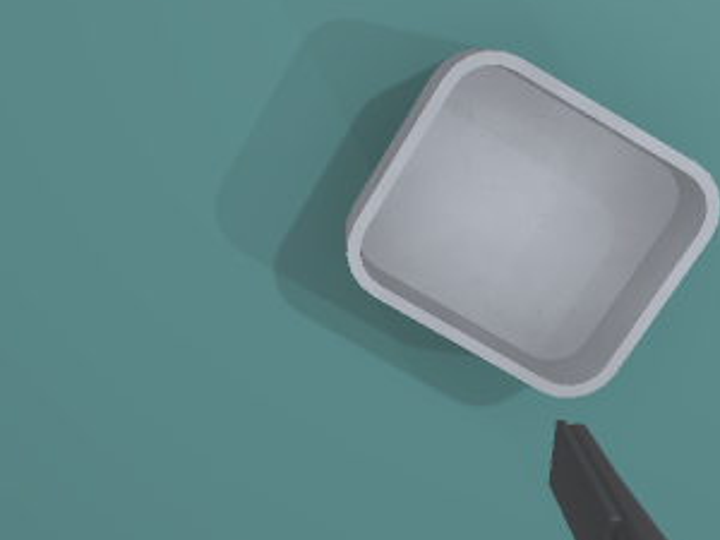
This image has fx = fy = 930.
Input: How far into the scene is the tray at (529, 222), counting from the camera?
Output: About 35.6 centimetres.
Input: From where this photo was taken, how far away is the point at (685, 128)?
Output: About 35.2 centimetres.
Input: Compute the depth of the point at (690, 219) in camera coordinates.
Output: About 34.2 centimetres.
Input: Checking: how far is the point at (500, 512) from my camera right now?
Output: About 39.0 centimetres.
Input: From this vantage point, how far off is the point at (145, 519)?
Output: About 38.6 centimetres.
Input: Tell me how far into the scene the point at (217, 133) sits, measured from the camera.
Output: About 34.5 centimetres.
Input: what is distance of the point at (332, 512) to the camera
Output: About 38.8 centimetres.
